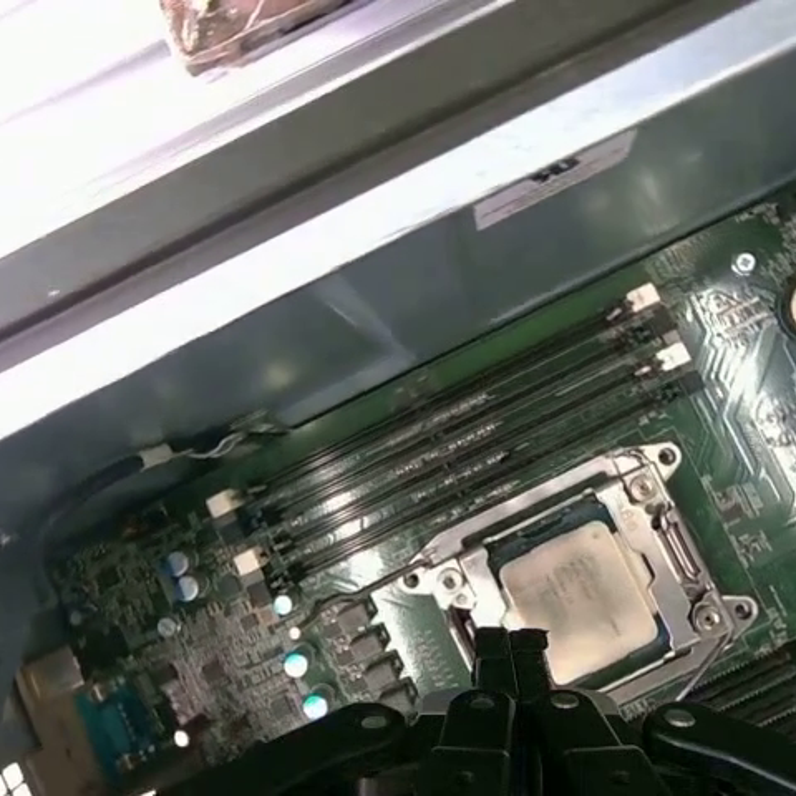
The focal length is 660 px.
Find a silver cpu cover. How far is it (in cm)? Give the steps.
Location: (616, 581)
Edge pixels: (527, 491), (630, 701)
Span in pixels = √((630 − 527)² + (701 − 491)²) = 234 px
Actual span ≈ 7.6 cm
Distance = focal length × actual span / span in pixels = 660 × 7.6 / 234 = 21.4 cm
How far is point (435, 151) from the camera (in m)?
0.074
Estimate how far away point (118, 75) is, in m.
0.254
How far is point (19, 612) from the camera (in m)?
0.175
